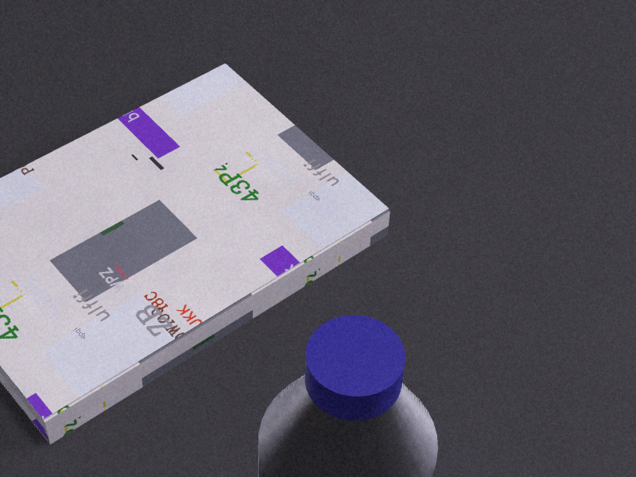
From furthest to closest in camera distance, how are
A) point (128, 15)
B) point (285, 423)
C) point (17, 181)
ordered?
point (128, 15) > point (17, 181) > point (285, 423)

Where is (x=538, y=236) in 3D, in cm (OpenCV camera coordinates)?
(10.7, -0.1, 63.9)

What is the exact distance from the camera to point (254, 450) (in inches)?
21.88

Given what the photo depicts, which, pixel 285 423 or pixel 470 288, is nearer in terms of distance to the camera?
pixel 285 423

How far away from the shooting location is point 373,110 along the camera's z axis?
2.273 feet

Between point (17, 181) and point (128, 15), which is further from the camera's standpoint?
point (128, 15)

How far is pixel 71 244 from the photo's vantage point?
60.3 centimetres

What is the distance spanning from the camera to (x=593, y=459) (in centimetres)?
55.8

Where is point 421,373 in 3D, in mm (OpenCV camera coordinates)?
(46, 60, 584)

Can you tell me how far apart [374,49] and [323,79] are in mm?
38

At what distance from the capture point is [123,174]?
63.3 cm

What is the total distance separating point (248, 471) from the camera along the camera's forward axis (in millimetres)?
549

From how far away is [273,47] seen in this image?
724mm

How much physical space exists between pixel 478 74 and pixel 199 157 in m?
0.170

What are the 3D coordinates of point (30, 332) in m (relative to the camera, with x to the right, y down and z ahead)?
(-0.125, 0.041, 0.570)

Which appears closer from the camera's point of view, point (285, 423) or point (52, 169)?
point (285, 423)

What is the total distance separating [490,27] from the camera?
0.740 metres

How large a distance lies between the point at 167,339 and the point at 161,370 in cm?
1.6

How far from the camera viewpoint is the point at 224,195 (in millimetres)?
626

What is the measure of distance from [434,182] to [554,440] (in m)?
0.157

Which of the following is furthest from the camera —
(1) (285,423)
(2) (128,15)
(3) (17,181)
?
(2) (128,15)

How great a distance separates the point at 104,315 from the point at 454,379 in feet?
0.515

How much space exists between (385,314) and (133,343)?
0.117m
